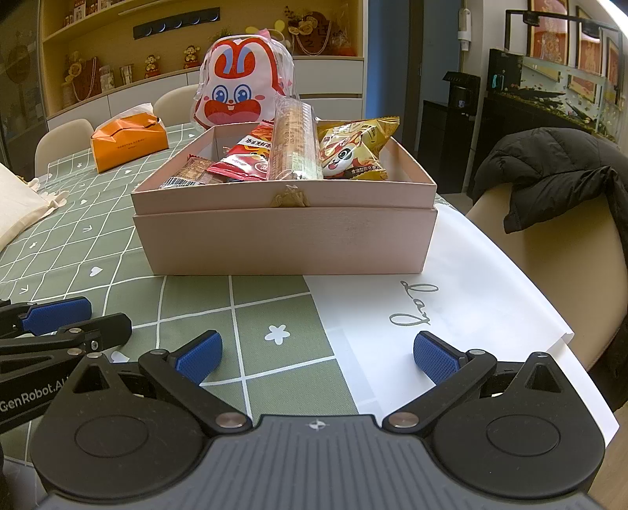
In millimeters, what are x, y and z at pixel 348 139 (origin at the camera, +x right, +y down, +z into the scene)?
(26, -103, 225)

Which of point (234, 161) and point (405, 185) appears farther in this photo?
point (234, 161)

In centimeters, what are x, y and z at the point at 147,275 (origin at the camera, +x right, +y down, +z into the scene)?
(-12.8, 0.8, 19.6)

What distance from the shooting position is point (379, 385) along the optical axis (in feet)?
0.439

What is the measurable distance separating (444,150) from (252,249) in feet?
7.110

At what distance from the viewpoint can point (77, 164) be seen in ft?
1.623

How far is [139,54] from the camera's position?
1.034 meters

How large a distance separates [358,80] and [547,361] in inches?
58.14

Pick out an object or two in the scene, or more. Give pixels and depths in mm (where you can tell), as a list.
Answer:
- yellow panda packet [353, 151]: 205 mm
- brown packet [188, 175]: 203 mm
- long clear-wrapped biscuit roll [294, 145]
- red packet [243, 163]: 221 mm
- pink box [283, 243]: 181 mm

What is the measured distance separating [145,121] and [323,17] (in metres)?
1.322

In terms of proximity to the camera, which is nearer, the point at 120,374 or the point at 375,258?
the point at 120,374

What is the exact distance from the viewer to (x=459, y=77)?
1652 millimetres

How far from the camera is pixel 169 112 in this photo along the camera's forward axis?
2.952ft

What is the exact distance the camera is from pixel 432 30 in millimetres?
1927

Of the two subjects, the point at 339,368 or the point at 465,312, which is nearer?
the point at 339,368

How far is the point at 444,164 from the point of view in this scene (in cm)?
198.6

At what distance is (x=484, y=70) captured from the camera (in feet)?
4.869

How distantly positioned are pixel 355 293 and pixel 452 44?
8.626ft
